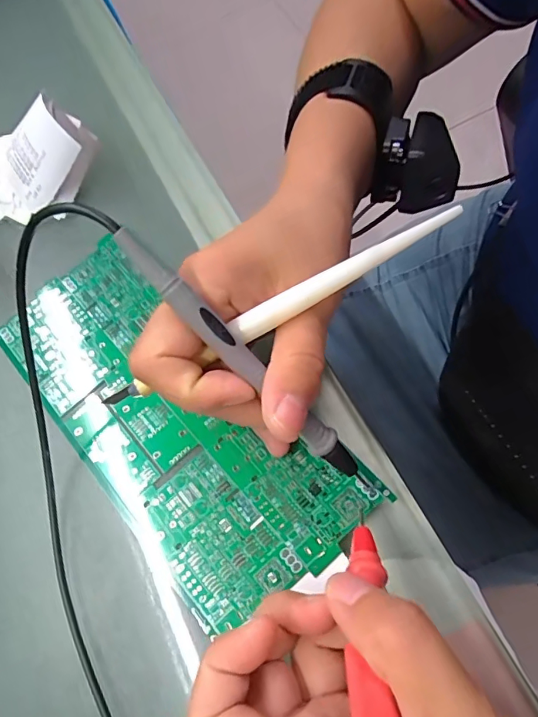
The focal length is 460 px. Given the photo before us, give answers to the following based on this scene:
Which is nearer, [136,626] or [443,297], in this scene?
[136,626]

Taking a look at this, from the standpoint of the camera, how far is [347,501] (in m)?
0.204

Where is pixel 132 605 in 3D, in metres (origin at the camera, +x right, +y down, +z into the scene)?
(-0.062, 0.111, 0.198)

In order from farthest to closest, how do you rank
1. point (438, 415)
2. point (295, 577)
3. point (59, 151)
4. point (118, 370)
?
point (438, 415)
point (59, 151)
point (118, 370)
point (295, 577)

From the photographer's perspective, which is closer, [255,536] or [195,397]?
[195,397]

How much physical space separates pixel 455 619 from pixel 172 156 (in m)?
0.314

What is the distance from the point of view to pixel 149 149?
33.1 cm

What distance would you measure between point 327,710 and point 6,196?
333 millimetres

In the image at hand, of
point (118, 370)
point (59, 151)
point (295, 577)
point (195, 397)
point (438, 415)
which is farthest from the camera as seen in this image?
point (438, 415)

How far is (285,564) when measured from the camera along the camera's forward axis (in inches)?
7.72

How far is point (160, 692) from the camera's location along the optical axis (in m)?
0.182

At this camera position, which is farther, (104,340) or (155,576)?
(104,340)

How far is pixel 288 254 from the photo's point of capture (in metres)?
0.184

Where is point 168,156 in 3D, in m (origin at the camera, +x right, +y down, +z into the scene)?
(-0.068, -0.135, 0.326)

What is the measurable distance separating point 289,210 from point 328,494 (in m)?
0.124

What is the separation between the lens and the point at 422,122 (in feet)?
1.007

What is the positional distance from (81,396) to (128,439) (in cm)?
3.9

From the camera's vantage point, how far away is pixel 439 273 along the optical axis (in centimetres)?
47.9

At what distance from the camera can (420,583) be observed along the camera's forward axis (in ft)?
0.632

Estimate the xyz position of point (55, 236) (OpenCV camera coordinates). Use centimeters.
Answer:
(-13.6, -7.6, 29.9)

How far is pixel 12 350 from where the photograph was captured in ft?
0.870

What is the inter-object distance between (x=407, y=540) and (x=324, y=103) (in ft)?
0.743

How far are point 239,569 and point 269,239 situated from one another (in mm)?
140
